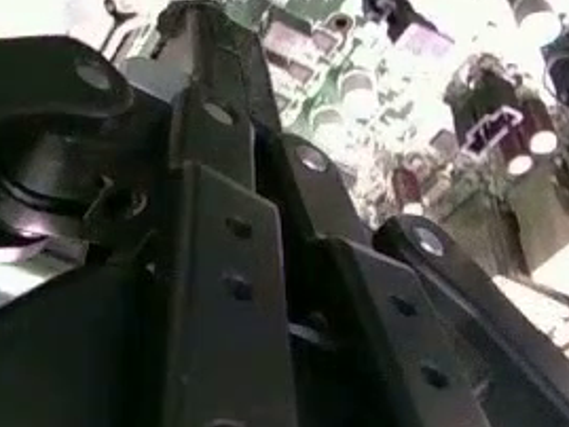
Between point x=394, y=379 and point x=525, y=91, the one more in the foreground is point x=394, y=379.
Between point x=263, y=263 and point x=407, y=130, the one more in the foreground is point x=263, y=263.
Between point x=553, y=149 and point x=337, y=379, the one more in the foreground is point x=337, y=379.
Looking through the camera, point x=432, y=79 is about 0.203 m away.
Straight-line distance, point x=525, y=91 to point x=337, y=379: 0.129 m.
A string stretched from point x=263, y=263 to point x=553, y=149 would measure 0.143 m.
